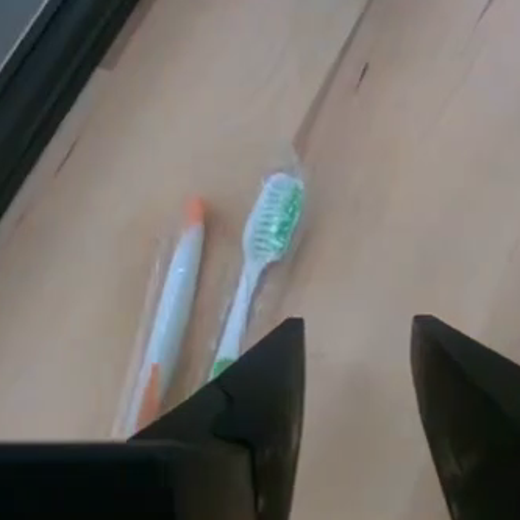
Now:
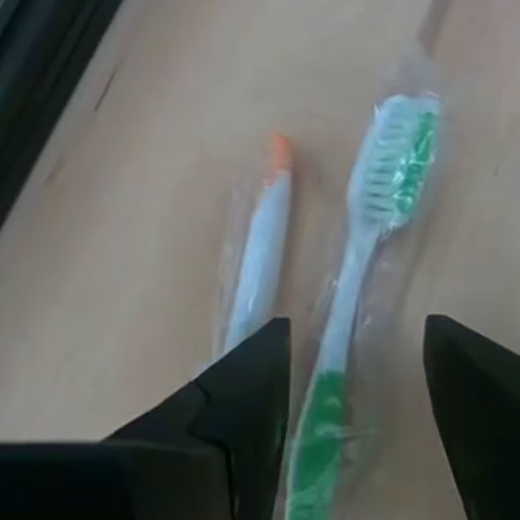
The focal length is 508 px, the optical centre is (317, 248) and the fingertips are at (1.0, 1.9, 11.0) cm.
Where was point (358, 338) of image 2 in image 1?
[247, 335]
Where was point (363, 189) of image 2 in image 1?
[252, 235]
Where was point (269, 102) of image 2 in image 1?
[188, 173]
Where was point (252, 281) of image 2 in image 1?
[172, 299]
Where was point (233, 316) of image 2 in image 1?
[158, 322]
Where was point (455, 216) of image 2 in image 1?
[313, 254]
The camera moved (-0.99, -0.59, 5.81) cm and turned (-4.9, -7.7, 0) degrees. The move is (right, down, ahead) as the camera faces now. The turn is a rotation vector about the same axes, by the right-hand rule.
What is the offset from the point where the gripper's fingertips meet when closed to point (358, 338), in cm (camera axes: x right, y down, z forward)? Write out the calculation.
Match in image 1: (247, 335)
Lens distortion: small
Without the rotation = (247, 335) rotated by (4.9, 7.7, 0) degrees = (316, 290)
Disparity in y = 290 - 338 = -48 px
Pixels from centre = 290 - 248 = 42 px
Depth = (focal length * move down - pixels from centre * move ahead) / disparity = (508 * (-0.59) - 42 * 5.81) / (-48) = (-299.72 - 244.02) / (-48) = -543.74 / (-48) = 11.3 cm
Right of the camera = (x - centre x) * depth / focal length = (358 - 317) * 11.3 / 508 = 0.9 cm
Down from the camera = (y - centre y) * depth / focal length = (338 - 248) * 11.3 / 508 = 2.0 cm
Offset = (right, down, depth) - fingertips = (0.9, 2.0, 11.3) - (1.0, 1.9, 11.0) = (-0.1, 0.1, 0.3) cm
Is that point where the fingertips would close? yes
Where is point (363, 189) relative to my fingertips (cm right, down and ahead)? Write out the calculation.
Match in image 1: (252, 235)
Lens distortion: small
Without the rotation = (252, 235) rotated by (4.9, 7.7, 0) degrees = (320, 192)
Disparity in x = 320 - 363 = -43 px
Pixels from centre = 320 - 317 = 3 px
Depth = (focal length * move right - pixels from centre * move ahead) / disparity = (508 * (-0.99) - 3 * 5.81) / (-43) = (-502.92 - 17.43) / (-43) = -520.35 / (-43) = 12.1 cm
Right of the camera = (x - centre x) * depth / focal length = (363 - 317) * 12.1 / 508 = 1.1 cm
Down from the camera = (y - centre y) * depth / focal length = (189 - 248) * 12.1 / 508 = -1.4 cm
Offset = (right, down, depth) - fingertips = (1.1, -1.4, 12.1) - (1.0, 1.9, 11.0) = (0.1, -3.3, 1.1) cm
Is that point where the fingertips would close? no
